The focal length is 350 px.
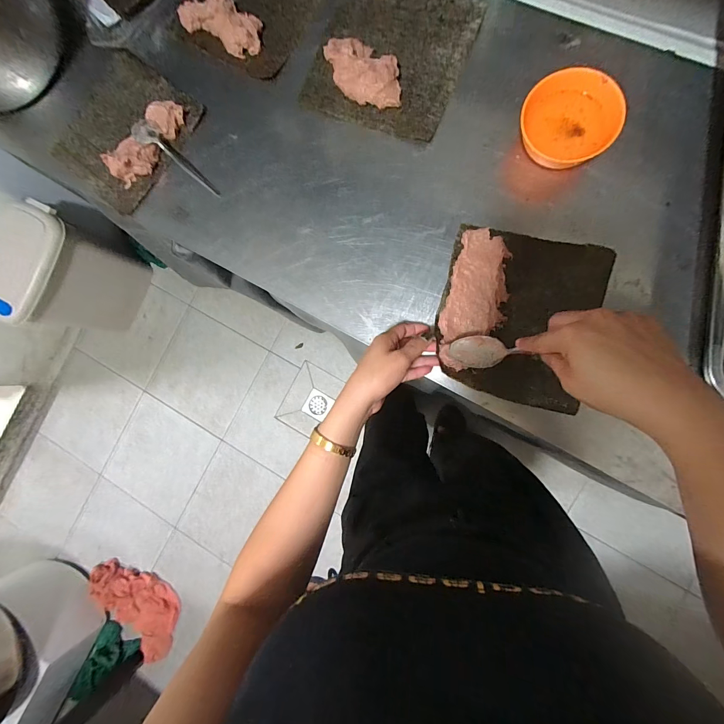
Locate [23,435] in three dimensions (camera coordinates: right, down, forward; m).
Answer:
(-1.487, 0.323, 1.520)

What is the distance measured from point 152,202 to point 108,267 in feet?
3.475

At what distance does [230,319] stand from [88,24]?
946 millimetres

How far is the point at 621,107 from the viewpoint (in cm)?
38.5

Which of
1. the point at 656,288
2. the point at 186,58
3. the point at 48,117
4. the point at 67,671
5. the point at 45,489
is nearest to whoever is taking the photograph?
the point at 656,288

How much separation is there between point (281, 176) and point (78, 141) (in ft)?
1.082

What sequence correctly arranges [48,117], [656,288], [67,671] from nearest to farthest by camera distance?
[656,288] < [48,117] < [67,671]

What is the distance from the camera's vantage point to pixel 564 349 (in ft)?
0.869

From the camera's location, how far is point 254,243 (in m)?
0.500

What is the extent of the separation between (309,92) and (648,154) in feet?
1.462

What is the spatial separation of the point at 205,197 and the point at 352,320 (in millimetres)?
288

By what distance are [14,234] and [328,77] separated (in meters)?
1.323

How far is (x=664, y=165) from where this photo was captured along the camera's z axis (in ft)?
1.366

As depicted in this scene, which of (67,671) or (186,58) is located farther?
(67,671)

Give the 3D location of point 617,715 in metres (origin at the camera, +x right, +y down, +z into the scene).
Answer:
(0.247, 0.342, 0.335)

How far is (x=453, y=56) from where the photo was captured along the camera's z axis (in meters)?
0.458

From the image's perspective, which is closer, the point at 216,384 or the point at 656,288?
the point at 656,288

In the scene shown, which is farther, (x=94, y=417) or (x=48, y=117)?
(x=94, y=417)

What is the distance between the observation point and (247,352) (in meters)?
1.395

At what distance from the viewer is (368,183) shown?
0.472 metres

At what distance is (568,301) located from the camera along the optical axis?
16.50 inches

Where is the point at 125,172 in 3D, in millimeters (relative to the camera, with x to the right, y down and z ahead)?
(-343, -275, 503)

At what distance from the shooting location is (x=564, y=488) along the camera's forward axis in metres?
1.169
